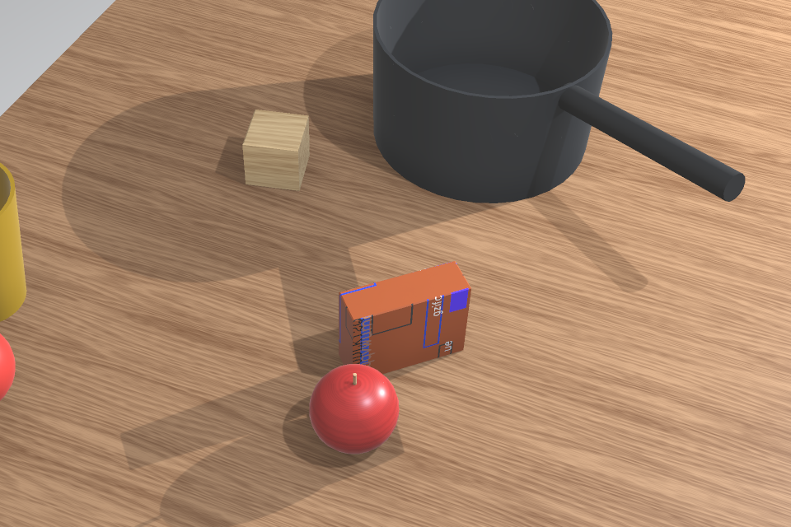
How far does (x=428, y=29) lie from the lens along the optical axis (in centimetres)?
103.3

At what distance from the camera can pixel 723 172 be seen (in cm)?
77.0

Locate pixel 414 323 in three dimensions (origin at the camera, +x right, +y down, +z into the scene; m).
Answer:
(0.014, 0.042, 0.790)

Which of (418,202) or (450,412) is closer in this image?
(450,412)

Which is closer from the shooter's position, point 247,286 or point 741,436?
point 741,436

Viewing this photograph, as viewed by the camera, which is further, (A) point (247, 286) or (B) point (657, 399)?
(A) point (247, 286)

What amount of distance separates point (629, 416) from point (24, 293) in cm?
46.3

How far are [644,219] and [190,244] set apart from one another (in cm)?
37.9

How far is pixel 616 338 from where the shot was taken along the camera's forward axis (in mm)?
851

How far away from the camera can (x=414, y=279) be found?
78.9 centimetres

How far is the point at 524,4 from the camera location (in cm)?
102.1

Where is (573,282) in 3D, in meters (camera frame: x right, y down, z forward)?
(0.142, 0.015, 0.890)

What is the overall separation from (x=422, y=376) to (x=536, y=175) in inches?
8.65

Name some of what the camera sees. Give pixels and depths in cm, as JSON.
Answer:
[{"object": "block", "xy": [276, 150], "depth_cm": 91.9}]

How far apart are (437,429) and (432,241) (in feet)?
0.609

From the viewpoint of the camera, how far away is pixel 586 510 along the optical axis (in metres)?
0.748

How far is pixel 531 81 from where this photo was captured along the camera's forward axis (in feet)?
3.478

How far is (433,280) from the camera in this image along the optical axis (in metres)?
0.790
